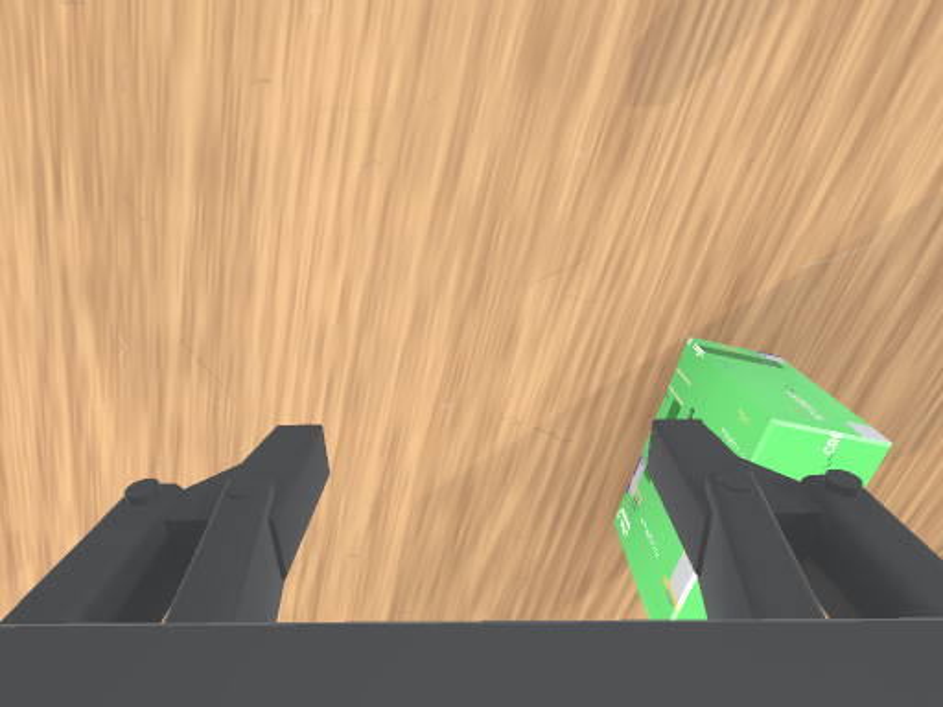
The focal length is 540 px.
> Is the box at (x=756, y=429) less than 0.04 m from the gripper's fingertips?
No.
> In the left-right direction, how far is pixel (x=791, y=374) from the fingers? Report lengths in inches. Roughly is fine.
Should be 3 in to the right.
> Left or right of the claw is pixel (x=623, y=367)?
Should be right.
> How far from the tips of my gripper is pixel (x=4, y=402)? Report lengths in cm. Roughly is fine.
roughly 17 cm
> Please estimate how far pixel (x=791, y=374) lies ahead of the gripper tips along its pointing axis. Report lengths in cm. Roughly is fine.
Something like 5 cm.
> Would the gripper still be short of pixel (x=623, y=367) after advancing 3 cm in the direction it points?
Yes.
